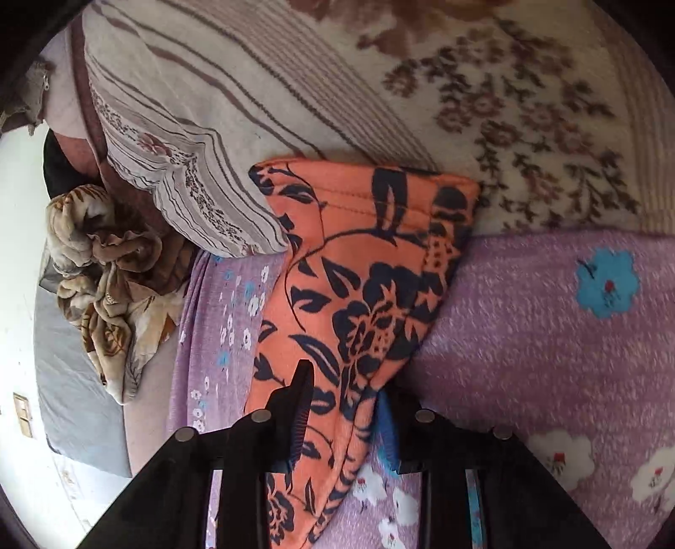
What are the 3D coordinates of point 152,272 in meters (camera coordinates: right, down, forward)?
(-0.335, -0.045, 0.368)

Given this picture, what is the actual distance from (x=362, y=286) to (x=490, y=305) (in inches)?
2.17

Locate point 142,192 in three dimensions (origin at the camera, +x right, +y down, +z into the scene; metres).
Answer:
(-0.367, -0.193, 0.342)

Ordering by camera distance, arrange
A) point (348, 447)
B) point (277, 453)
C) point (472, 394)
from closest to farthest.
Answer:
point (277, 453), point (472, 394), point (348, 447)

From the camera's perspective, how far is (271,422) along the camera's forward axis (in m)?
0.075

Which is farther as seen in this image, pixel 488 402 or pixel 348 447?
pixel 348 447

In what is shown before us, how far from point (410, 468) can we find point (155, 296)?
513 millimetres

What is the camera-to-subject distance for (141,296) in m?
0.392

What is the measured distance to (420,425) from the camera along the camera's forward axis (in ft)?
0.242

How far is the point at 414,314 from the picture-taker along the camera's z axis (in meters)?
0.105

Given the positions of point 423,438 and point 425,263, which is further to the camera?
point 425,263

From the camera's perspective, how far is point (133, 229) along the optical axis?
0.340 m

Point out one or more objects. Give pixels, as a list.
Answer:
- striped cream pillow [202,139]
- crumpled brown-and-cream floral blanket [106,270]
- cream floral blanket [527,105]

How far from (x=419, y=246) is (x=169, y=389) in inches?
20.39

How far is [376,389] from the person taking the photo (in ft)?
0.356

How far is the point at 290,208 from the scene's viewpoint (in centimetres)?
13.5

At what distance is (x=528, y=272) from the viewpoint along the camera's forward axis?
80mm
